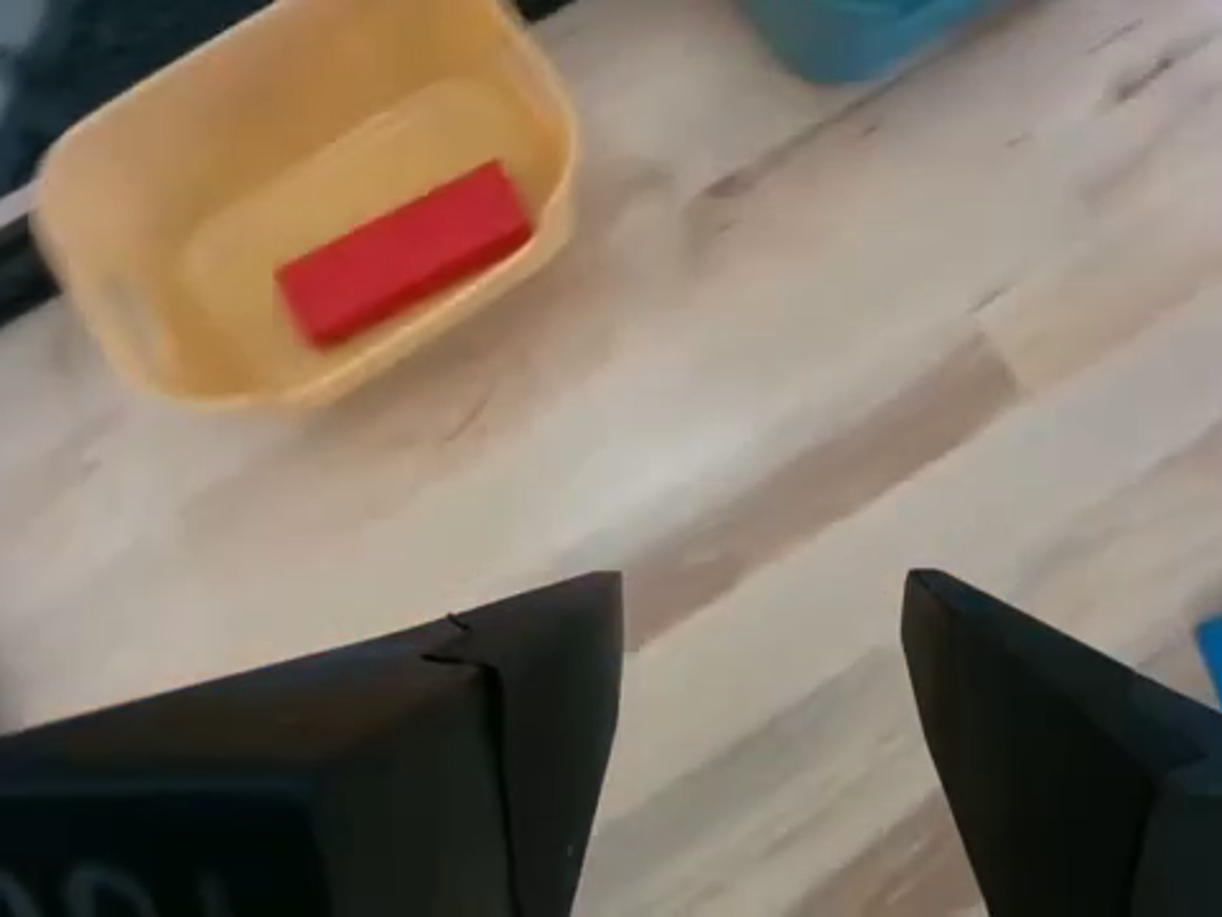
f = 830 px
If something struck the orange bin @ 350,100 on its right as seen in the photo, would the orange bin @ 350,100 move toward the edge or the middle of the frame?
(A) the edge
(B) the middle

A

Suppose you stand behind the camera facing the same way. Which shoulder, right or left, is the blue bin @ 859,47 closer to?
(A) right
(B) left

A

